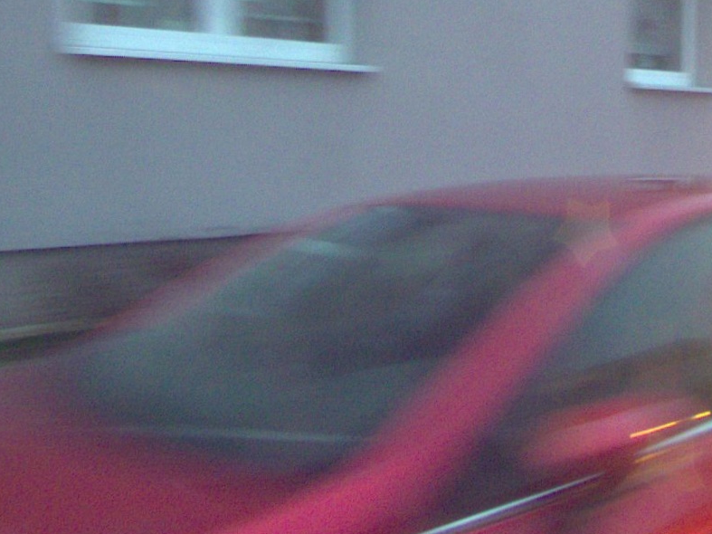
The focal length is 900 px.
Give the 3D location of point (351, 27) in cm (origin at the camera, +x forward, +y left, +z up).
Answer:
(627, 3, 161)

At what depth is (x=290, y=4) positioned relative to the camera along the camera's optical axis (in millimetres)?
6274

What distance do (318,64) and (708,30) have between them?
14.3 ft

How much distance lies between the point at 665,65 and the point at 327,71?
12.7 feet

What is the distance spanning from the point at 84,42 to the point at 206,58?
2.27 feet

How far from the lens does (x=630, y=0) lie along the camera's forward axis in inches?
319

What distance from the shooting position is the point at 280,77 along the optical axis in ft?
19.0

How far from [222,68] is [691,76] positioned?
485 cm

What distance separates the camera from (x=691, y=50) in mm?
8228

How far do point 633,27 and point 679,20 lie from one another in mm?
1352

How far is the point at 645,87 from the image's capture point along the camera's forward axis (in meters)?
7.58

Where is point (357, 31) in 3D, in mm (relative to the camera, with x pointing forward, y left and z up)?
(6264, -7, 1594)

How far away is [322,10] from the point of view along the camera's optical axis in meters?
6.37

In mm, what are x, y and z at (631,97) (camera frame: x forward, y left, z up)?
(7482, -2388, 1397)

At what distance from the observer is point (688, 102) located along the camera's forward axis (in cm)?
791

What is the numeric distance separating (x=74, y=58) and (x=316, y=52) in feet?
5.41

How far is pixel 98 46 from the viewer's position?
214 inches

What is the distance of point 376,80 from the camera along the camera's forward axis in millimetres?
6160
